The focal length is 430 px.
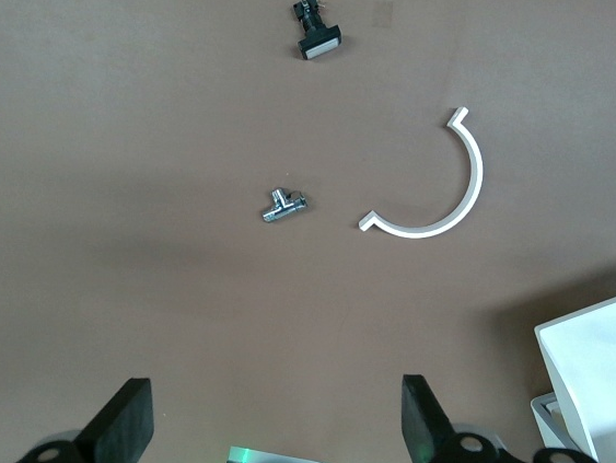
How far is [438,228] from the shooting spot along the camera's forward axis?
546mm

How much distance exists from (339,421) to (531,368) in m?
0.288

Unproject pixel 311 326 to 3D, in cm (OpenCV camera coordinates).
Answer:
(0.4, 13.4, 60.2)

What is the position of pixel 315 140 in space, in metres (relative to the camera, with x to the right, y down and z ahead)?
(0.010, -0.116, 0.538)

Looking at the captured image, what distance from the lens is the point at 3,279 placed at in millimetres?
601

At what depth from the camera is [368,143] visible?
537 mm

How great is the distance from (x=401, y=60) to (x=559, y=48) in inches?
7.44

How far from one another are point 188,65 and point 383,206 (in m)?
0.304

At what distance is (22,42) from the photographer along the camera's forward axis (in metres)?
0.521

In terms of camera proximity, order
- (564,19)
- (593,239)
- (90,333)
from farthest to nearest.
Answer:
(90,333), (593,239), (564,19)

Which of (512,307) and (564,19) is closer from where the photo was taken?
(564,19)

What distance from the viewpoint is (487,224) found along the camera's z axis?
55.7cm

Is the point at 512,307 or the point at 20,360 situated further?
the point at 20,360

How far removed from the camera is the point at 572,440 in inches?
21.32

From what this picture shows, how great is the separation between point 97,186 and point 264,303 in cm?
27.5

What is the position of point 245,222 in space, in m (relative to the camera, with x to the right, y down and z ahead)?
(-0.083, -0.012, 0.568)

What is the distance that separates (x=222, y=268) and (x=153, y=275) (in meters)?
0.099

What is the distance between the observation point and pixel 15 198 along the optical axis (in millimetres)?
571

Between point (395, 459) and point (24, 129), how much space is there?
2.316 feet

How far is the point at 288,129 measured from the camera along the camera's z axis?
1.759 ft

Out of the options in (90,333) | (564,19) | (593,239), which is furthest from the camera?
(90,333)

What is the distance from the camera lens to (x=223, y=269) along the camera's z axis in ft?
1.920

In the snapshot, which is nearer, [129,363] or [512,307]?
[512,307]
